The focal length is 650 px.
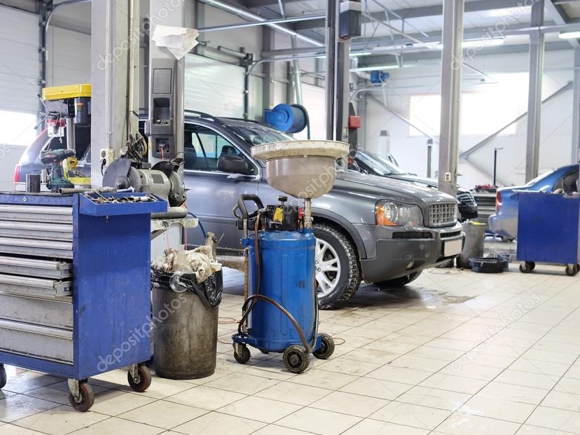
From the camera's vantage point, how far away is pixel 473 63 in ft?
65.0

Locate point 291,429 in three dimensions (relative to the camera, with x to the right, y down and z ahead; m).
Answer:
(0.00, 0.96, 2.93)

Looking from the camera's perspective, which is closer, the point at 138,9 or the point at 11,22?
the point at 138,9

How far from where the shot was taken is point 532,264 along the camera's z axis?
8392 mm

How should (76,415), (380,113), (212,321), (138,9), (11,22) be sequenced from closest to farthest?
1. (76,415)
2. (212,321)
3. (138,9)
4. (11,22)
5. (380,113)

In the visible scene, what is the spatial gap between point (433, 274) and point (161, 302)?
524 centimetres

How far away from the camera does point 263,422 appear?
9.93 ft

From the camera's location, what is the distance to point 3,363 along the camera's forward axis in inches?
134

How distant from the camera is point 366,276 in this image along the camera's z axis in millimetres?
5640

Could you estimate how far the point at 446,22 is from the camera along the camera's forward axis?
9064 millimetres

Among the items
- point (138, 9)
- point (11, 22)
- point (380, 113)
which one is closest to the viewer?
point (138, 9)

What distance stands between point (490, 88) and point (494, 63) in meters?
0.75

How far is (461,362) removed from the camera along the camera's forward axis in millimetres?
4113

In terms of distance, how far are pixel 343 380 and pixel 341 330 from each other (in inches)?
50.5

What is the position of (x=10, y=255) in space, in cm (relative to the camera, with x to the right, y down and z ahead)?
(-145, 20, 336)

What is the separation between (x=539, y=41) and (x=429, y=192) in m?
9.76

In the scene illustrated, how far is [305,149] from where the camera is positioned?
384 centimetres

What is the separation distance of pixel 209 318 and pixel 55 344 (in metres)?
0.86

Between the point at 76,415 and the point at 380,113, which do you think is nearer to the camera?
the point at 76,415

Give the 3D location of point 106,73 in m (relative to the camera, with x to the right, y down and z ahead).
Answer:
(-1.18, -0.92, 4.18)

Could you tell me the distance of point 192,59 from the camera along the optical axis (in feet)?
45.9

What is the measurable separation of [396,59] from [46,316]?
17631mm

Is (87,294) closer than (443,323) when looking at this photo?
Yes
